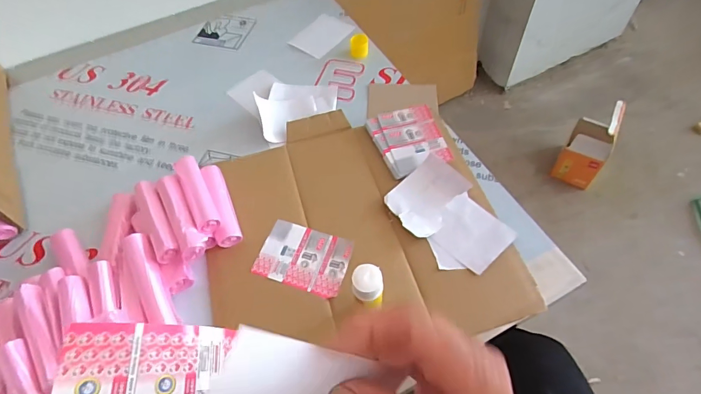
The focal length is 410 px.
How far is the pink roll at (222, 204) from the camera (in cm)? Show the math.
Endpoints: (206, 166), (231, 247)
True span ≈ 11.1 cm
Span in the image = sqrt((231 - 206)^2 + (247 - 166)^2) = 85 px
Distance from the camera = focal length * true span / span in the image = 410 * 11.1 / 85 = 53.5 cm
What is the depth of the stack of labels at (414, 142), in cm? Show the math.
Endpoints: (378, 114), (407, 175)
True span ≈ 9.8 cm
Span in the image = sqrt((407 - 378)^2 + (175 - 114)^2) = 68 px
Distance from the camera = focal length * true span / span in the image = 410 * 9.8 / 68 = 59.1 cm
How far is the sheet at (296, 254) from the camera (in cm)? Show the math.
Endpoints: (263, 243), (346, 272)
True span ≈ 10.7 cm
Span in the image = sqrt((346 - 263)^2 + (272 - 243)^2) = 88 px
Distance from the camera = focal length * true span / span in the image = 410 * 10.7 / 88 = 49.9 cm
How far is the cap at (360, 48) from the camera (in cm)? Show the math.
Endpoints: (359, 33), (359, 59)
True span ≈ 4.6 cm
Span in the image = 59 - 33 = 26 px
Distance from the camera = focal length * true span / span in the image = 410 * 4.6 / 26 = 72.5 cm
